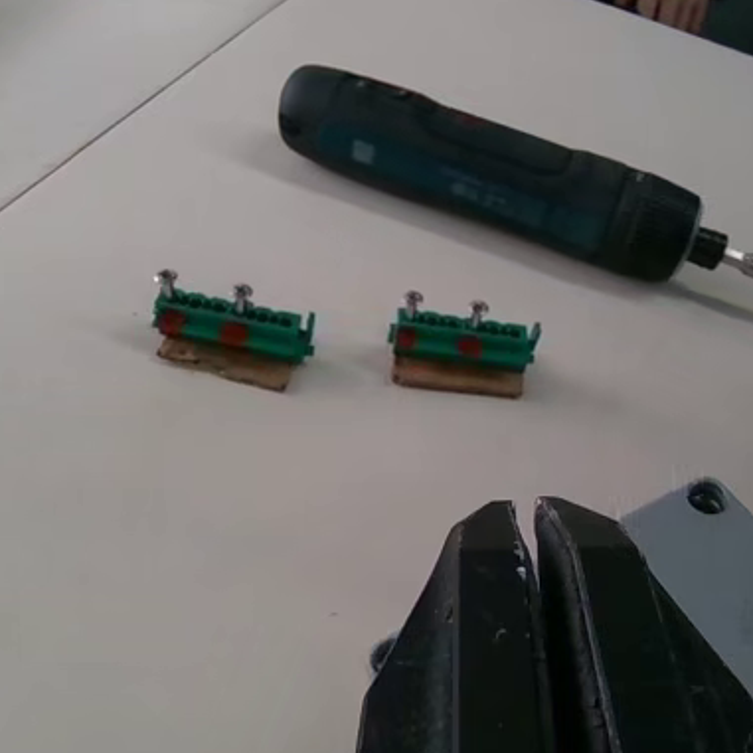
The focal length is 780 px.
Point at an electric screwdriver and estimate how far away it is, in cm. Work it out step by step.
Location: (593, 208)
Opposite edges: (542, 244), (575, 150)
Size in the image = √((575 - 542)² + (244 - 150)²) = 100 px
Real size ≈ 3.7 cm
Distance from the camera = focal length × real size / size in the image = 780 × 3.7 / 100 = 28.9 cm
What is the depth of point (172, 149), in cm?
31.3
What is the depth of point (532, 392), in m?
0.27
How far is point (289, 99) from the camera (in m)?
0.30
